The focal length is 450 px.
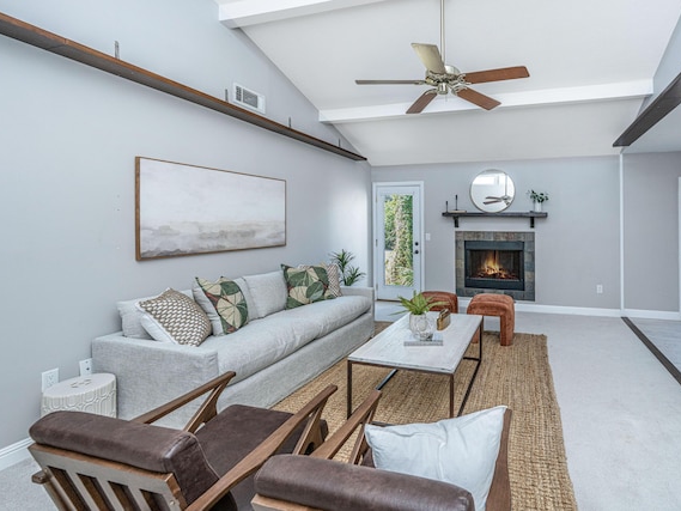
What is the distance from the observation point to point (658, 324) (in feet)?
18.3

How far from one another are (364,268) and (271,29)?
401 centimetres

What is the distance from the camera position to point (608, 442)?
2.63m

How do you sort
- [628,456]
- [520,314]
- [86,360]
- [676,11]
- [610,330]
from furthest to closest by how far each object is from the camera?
[520,314], [610,330], [676,11], [86,360], [628,456]

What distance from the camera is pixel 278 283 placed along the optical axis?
4.46m

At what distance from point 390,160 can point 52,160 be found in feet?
17.7

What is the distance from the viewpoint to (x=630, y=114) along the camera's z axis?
5236 millimetres

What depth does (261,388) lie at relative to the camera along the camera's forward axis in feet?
10.2

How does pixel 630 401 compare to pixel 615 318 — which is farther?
pixel 615 318

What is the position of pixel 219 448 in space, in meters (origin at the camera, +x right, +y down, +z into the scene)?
(-0.49, 0.78, 1.82)

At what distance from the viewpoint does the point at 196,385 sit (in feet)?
8.52

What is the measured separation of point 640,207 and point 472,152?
2.42m

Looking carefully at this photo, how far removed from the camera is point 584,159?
636cm

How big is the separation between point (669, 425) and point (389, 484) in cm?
280

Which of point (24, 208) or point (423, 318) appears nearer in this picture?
point (24, 208)

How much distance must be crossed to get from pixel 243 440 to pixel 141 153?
238 cm

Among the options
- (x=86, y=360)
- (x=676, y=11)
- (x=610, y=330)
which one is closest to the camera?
(x=86, y=360)

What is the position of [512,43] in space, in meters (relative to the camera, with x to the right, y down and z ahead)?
(1.66, -2.03, 4.23)

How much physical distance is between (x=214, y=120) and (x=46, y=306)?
213cm

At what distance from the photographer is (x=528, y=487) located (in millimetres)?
2164

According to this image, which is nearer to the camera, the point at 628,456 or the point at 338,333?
the point at 628,456

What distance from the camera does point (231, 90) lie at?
4.27 meters

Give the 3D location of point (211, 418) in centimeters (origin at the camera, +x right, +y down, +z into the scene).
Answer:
(-62, 79, 217)
